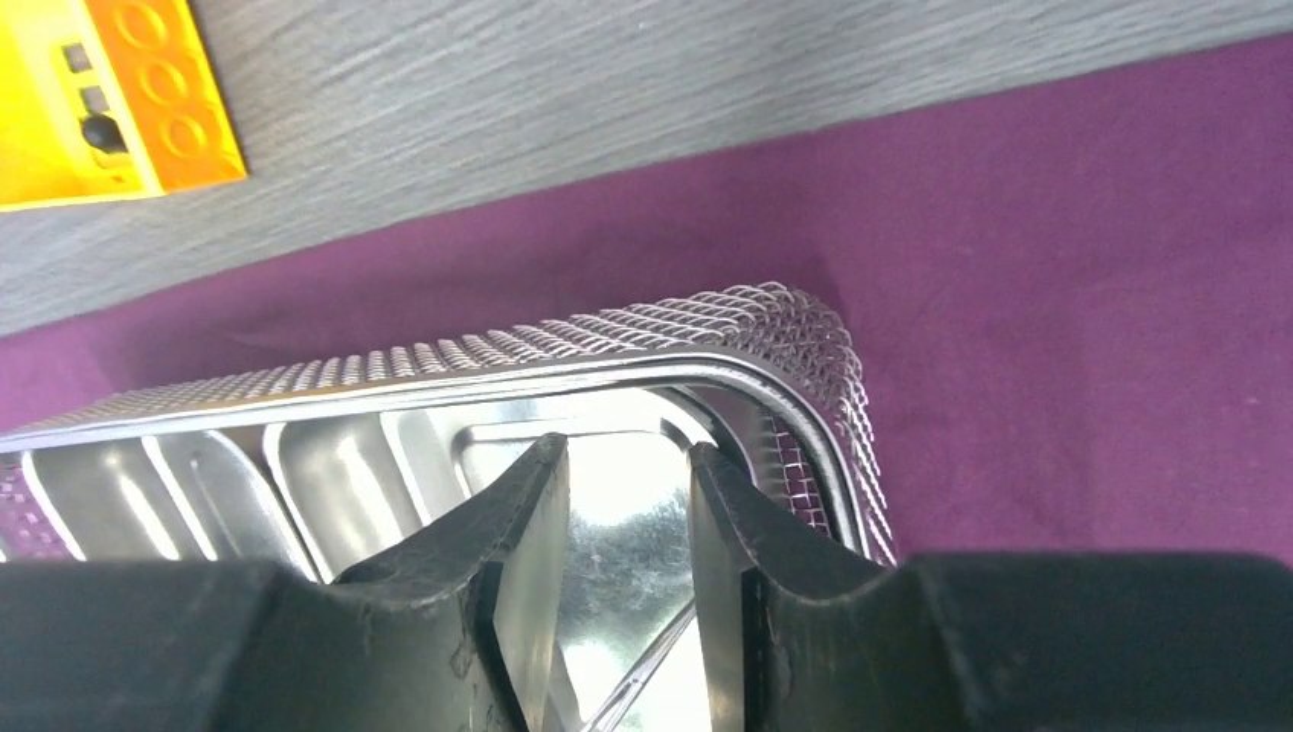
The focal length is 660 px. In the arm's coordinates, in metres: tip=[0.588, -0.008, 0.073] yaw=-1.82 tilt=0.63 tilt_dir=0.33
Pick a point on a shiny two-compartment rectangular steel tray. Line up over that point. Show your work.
Shiny two-compartment rectangular steel tray: pixel (288, 464)
Where the gripper would land: (693, 377)
Error right in the image ≈ -0.124 m
Error up in the image ≈ -0.033 m
Image right, in the arm's axes = (cos(yaw), sin(yaw)) = (cos(-1.82), sin(-1.82)) = (-0.247, -0.969)
Image up, in the arm's axes = (-sin(yaw), cos(yaw)) = (0.969, -0.247)
Move = error right · image right + error up · image up = -0.124 · (-0.247, -0.969) + (-0.033) · (0.969, -0.247) = (-0.001, 0.128) m
New position = tip + move = (0.588, -0.008) + (-0.001, 0.128) = (0.587, 0.120) m
Distance to move = √((-0.001)² + 0.128²) = 0.128 m
Lined up to begin with (within 0.02 m)? 0.128 ≥ 0.02, so no
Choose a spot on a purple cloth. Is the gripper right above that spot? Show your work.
Purple cloth: pixel (1039, 232)
Where the gripper would land: (693, 377)
Error right in the image ≈ 0.081 m
Error up in the image ≈ 0.047 m
Image right, in the arm's axes = (cos(yaw), sin(yaw)) = (cos(-1.82), sin(-1.82)) = (-0.247, -0.969)
Image up, in the arm's axes = (-sin(yaw), cos(yaw)) = (0.969, -0.247)
Move = error right · image right + error up · image up = 0.081 · (-0.247, -0.969) + 0.047 · (0.969, -0.247) = (0.026, -0.090) m
New position = tip + move = (0.588, -0.008) + (0.026, -0.090) = (0.614, -0.098) m
Distance to move = √(0.026² + (-0.090)²) = 0.094 m
Lined up (within 0.02 m)? 0.094 ≥ 0.02, so no
